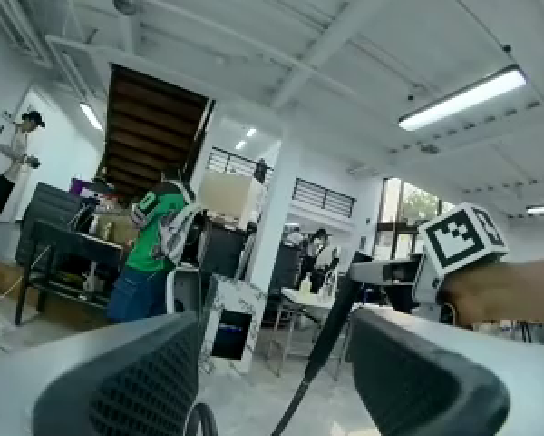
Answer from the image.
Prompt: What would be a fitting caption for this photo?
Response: Several people work in a bright white indoor space, seen from between the jaws of a gripper.

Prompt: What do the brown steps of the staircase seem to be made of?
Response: Wood

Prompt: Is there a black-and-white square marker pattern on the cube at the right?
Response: Yes, the white cube at the right has a black-and-white square marker pattern on it.

Prompt: depth from camera for the point located at (318, 349)
Round it.
Response: 0.4 metres

